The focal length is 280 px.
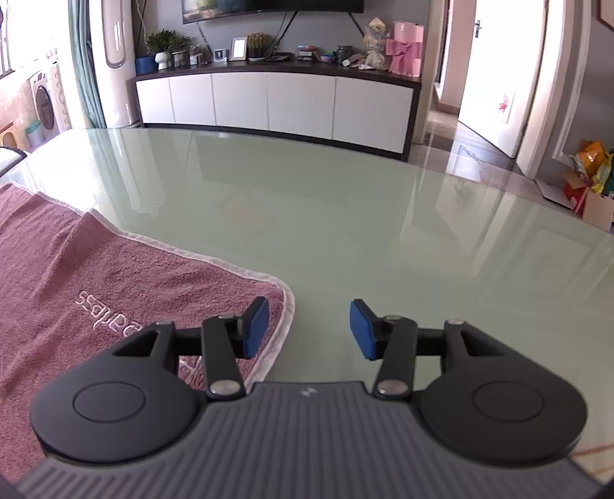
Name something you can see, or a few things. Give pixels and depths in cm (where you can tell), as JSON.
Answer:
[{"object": "glass table", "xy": [345, 211]}, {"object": "towel", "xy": [77, 269], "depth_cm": 18.9}, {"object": "white sideboard", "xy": [269, 104], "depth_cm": 141.4}]

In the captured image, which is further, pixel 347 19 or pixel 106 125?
pixel 106 125

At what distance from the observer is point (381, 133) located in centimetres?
132.1

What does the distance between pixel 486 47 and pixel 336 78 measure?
1494mm

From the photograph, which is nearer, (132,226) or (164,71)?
(132,226)

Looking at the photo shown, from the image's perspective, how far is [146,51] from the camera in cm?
162.0

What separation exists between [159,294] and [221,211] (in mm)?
103

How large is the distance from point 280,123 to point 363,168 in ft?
4.223

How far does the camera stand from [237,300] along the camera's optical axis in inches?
7.09

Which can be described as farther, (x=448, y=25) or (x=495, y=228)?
(x=448, y=25)

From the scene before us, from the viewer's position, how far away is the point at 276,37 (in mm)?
1420

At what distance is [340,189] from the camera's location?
11.40 inches

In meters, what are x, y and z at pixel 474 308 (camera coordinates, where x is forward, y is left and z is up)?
(0.177, -0.120, -0.051)

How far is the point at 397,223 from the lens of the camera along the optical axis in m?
0.250

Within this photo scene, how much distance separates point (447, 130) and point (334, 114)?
3.670 ft

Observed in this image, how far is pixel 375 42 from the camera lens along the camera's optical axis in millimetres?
1206

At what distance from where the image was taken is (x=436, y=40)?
3.770ft

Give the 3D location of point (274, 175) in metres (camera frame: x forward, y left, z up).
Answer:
(0.308, 0.038, 0.069)
